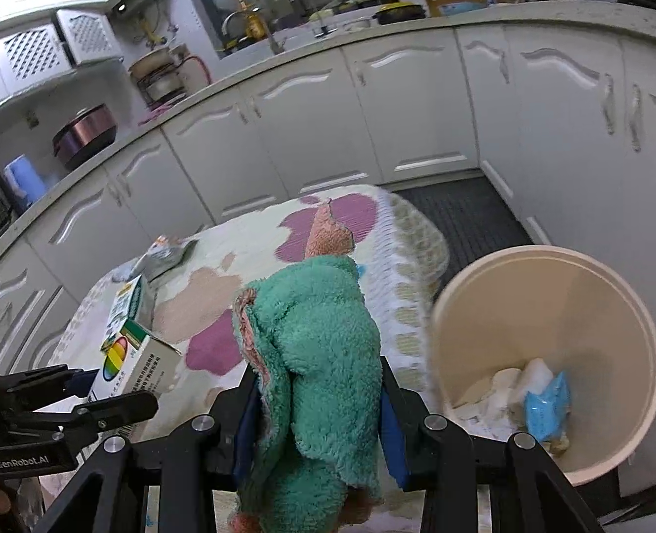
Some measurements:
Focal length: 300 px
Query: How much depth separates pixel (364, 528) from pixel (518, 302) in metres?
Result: 0.221 metres
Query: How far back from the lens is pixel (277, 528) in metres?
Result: 0.070 metres
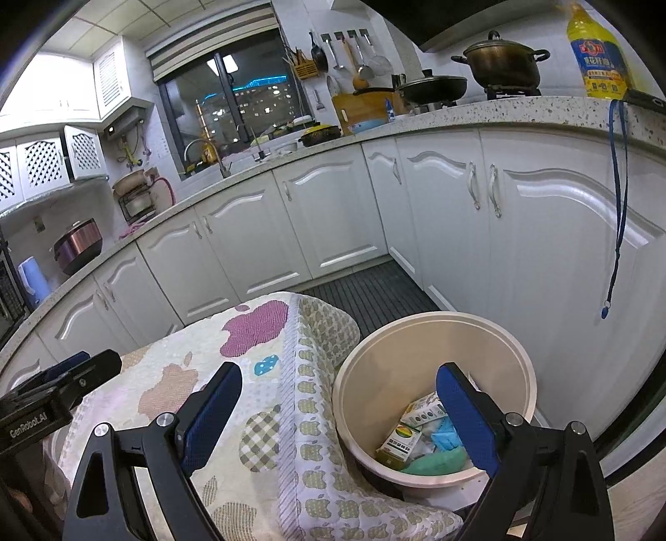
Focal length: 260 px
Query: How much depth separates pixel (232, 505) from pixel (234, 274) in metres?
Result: 1.234 metres
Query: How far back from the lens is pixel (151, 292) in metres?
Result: 1.229 metres
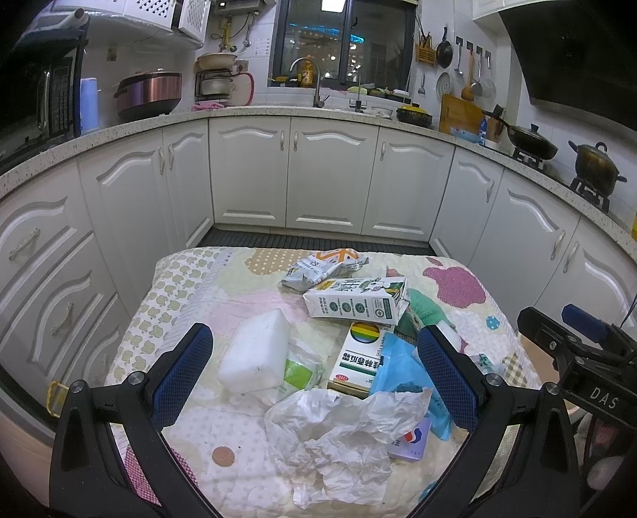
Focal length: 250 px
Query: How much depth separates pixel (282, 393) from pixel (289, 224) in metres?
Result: 1.245 metres
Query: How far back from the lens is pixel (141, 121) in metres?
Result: 0.549 metres
